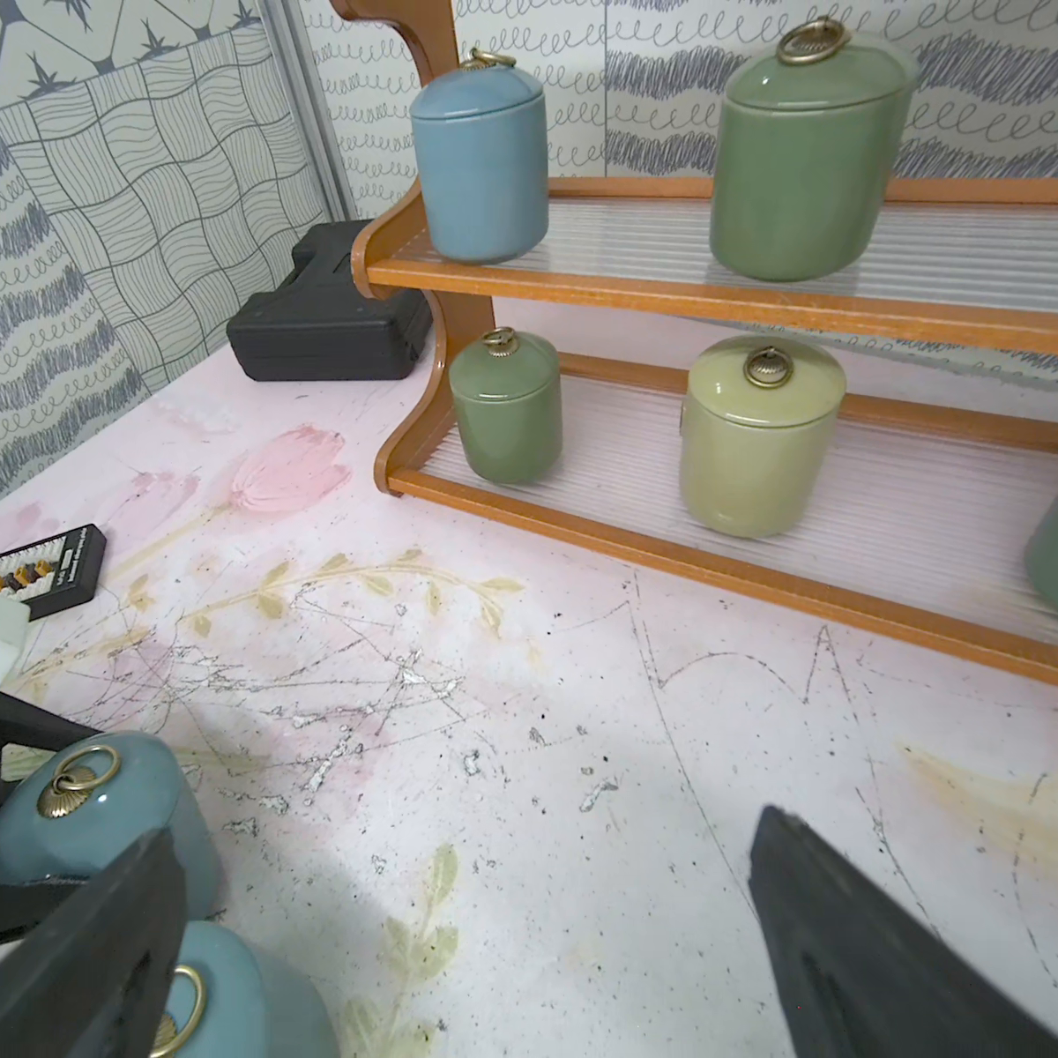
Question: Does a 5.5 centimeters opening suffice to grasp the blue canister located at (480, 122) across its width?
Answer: No

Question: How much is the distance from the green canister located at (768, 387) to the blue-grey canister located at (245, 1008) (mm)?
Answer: 337 millimeters

